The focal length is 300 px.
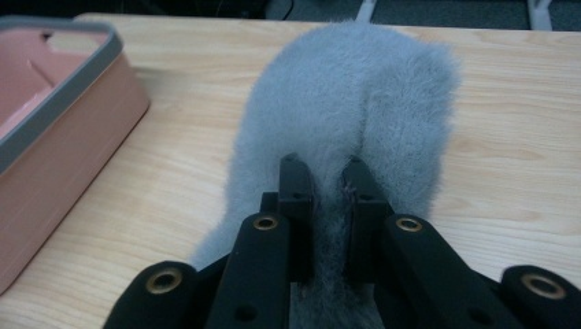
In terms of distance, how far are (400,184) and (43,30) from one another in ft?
1.34

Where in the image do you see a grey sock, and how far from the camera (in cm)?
(350, 115), 11.1 cm

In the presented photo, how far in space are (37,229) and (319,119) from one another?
270 mm

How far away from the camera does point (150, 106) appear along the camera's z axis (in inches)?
13.84

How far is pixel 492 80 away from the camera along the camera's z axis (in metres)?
0.31

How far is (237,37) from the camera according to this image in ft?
1.38

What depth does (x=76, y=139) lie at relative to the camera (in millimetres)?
264

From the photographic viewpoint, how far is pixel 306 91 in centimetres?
12.3

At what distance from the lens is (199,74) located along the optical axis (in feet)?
1.24

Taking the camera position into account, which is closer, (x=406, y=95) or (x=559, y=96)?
(x=406, y=95)

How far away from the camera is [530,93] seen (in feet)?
0.96

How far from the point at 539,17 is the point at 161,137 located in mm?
1702

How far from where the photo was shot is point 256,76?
363 mm

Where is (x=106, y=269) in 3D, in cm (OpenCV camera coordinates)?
(-14.8, 8.5, 23.8)

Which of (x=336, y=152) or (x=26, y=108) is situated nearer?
(x=336, y=152)

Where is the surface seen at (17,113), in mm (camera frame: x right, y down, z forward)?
(-341, -64, 370)

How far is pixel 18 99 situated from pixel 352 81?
443 mm

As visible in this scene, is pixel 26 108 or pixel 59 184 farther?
pixel 26 108
